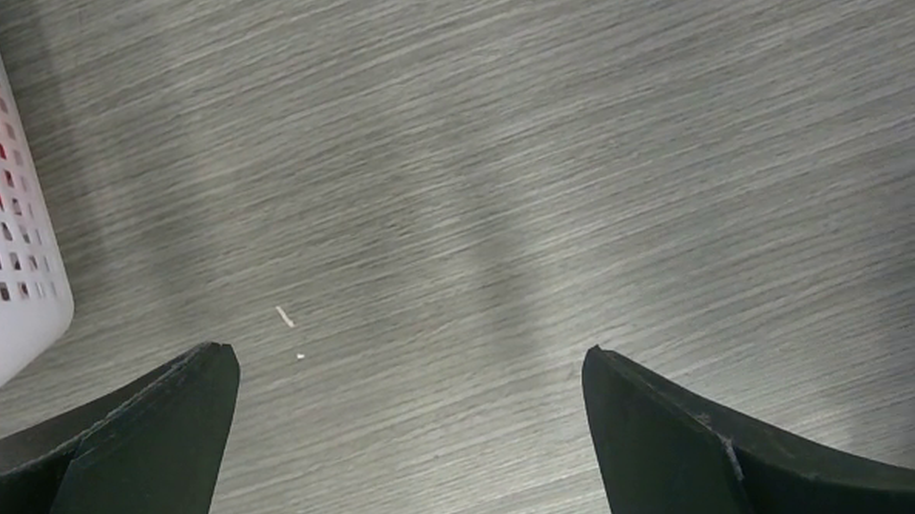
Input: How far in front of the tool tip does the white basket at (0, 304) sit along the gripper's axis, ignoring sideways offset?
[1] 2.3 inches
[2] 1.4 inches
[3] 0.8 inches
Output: [2] 1.4 inches
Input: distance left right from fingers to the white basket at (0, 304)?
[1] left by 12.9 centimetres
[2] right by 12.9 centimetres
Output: [1] left by 12.9 centimetres
